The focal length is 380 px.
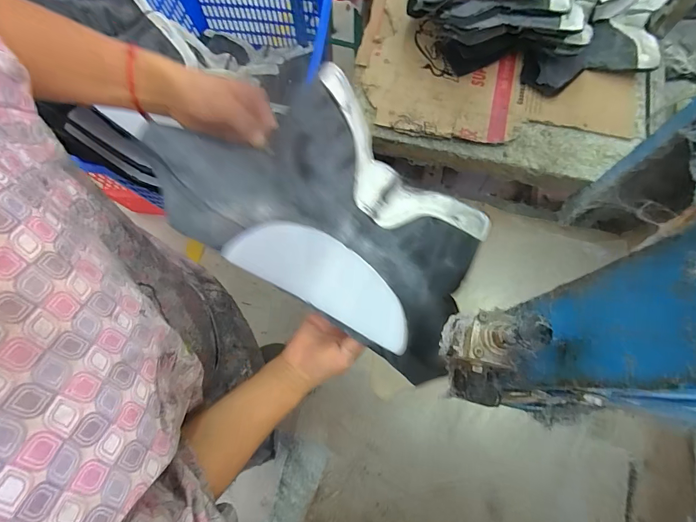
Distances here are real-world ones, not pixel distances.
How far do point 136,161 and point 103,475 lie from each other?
0.529 metres

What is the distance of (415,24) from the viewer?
704mm

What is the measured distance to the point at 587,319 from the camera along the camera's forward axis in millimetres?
182

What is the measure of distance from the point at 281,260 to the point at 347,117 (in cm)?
16.3

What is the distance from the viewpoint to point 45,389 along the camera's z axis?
0.633 feet

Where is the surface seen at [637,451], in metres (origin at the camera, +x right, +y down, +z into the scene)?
(0.357, 0.235, 0.445)

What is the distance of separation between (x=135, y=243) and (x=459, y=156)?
491 mm

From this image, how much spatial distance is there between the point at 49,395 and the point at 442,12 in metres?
0.701

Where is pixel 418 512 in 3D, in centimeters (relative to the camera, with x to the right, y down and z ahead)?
(10.6, 37.6, 55.3)

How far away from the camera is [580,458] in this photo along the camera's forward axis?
0.529 metres

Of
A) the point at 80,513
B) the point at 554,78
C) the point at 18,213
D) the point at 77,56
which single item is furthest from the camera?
the point at 554,78

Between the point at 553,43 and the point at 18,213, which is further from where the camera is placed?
the point at 553,43

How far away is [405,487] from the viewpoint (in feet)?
1.845

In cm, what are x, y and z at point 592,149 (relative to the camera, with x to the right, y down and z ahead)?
(41.1, -18.7, 62.1)

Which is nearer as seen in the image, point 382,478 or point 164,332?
point 164,332

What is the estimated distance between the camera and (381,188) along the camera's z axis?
0.431 m

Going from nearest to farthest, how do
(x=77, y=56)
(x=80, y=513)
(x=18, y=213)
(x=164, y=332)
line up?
1. (x=80, y=513)
2. (x=18, y=213)
3. (x=164, y=332)
4. (x=77, y=56)

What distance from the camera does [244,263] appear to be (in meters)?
0.352

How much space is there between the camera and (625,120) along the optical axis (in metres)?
0.631

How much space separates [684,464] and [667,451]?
1.13 inches

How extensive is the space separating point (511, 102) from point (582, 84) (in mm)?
131

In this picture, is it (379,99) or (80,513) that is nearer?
(80,513)

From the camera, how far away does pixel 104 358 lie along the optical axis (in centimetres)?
22.5
